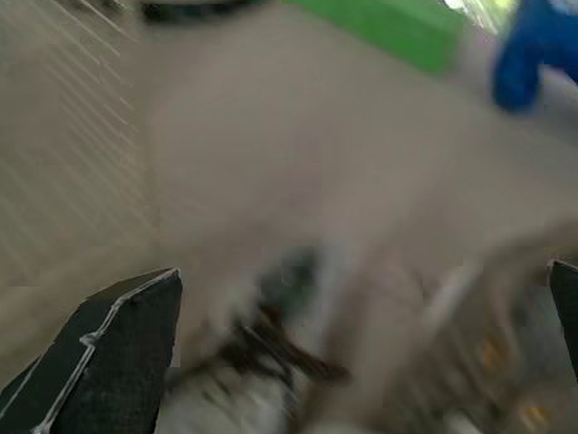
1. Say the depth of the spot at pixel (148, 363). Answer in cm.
8 centimeters
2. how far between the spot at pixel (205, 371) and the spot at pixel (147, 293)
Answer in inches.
4 inches
